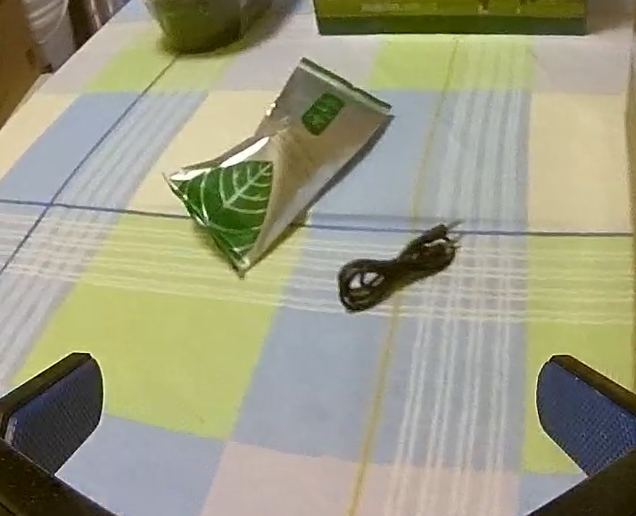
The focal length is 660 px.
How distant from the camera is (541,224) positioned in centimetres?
41.8

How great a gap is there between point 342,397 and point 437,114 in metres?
0.274

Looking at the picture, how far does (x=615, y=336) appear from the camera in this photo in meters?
0.342

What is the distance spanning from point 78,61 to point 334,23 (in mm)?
294

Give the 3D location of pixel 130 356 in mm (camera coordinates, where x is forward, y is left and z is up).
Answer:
(382, 110, -59)

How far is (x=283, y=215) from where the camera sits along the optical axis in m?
0.444

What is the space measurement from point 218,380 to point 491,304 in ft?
0.523

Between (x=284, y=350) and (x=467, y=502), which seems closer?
(x=467, y=502)

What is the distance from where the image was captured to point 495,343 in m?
0.355

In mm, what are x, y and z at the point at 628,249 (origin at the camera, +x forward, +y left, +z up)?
(389, -194, 3)

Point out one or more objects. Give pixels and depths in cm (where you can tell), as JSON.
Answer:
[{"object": "foil pouch", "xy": [274, 177], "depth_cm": 43.9}, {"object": "coiled black cable", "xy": [394, 268]}]

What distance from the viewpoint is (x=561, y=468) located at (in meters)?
0.292

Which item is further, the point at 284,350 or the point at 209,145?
the point at 209,145

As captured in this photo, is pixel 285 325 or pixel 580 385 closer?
pixel 580 385

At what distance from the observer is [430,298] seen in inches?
15.21

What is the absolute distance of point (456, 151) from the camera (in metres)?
0.487

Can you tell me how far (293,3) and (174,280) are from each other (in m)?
0.440

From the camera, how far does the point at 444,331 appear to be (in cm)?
36.6
